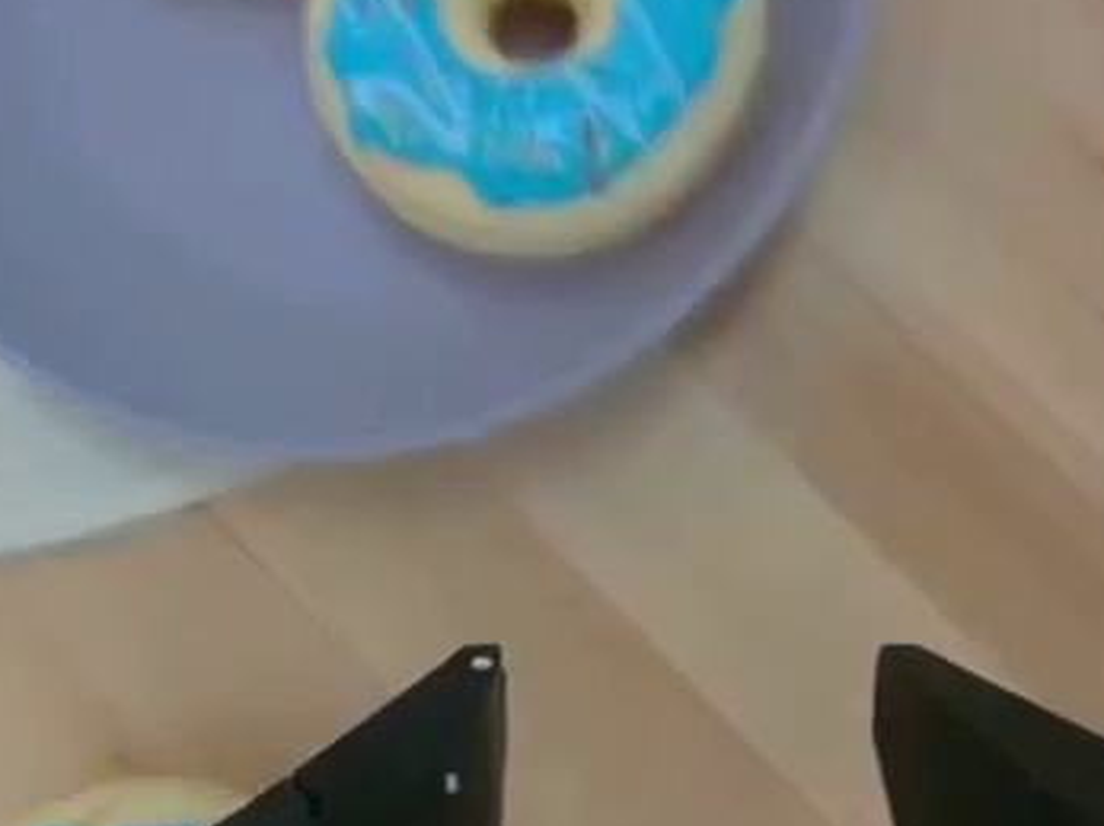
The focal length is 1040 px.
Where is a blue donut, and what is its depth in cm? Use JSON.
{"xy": [544, 132], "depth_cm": 17.4}
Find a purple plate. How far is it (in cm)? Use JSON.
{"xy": [148, 231], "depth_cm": 20.7}
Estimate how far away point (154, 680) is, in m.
0.206
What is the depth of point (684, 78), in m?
0.174
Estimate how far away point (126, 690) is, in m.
0.206
